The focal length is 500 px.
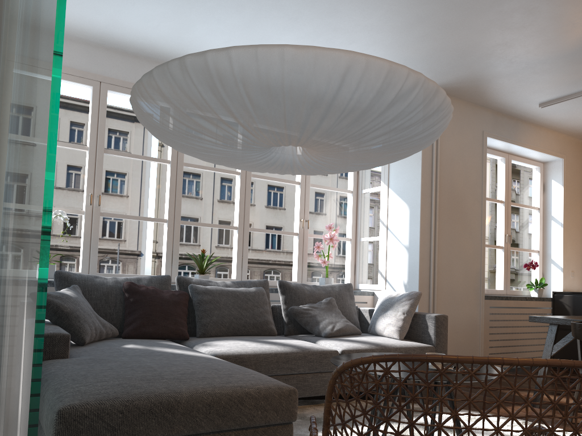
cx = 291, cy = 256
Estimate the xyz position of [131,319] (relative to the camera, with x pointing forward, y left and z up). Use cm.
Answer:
(344, 109, -44)

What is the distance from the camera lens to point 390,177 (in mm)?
5159

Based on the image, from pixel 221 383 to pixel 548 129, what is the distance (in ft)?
17.8

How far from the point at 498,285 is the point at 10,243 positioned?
27.4 m

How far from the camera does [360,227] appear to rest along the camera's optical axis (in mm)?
5521

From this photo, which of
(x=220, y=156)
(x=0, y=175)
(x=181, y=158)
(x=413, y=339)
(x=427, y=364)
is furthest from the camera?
(x=181, y=158)

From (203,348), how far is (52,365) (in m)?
1.06

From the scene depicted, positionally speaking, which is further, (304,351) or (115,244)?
(115,244)

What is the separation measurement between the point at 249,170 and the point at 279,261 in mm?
51360

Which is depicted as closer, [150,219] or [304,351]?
[304,351]

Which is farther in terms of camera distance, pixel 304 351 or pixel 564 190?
pixel 564 190

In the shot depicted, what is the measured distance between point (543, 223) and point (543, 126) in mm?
1183

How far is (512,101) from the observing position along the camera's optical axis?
5106 millimetres

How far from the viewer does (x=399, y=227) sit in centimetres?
500

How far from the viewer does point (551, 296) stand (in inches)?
240

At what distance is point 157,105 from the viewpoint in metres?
2.00

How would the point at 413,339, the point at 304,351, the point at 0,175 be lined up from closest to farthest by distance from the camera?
the point at 0,175
the point at 304,351
the point at 413,339

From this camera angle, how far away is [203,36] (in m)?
3.98

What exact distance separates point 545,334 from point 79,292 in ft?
16.4

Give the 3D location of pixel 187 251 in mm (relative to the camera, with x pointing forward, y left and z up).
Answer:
(54016, 11148, 428)

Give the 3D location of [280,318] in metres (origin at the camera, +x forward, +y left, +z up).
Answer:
(4.36, 0.09, -0.54)

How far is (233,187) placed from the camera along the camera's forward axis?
54673 millimetres

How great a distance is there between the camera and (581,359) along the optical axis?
3490mm
